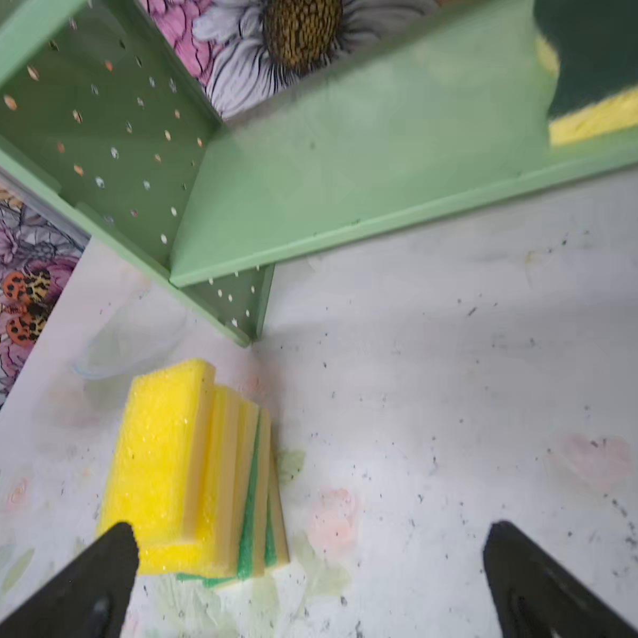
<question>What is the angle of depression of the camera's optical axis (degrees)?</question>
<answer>Approx. 48 deg</answer>
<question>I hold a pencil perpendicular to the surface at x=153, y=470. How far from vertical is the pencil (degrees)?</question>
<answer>Approx. 2 deg</answer>
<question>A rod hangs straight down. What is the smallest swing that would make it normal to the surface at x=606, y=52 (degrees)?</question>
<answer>Approx. 6 deg</answer>
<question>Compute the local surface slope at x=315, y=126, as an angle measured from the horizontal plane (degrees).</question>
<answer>Approx. 1 deg</answer>
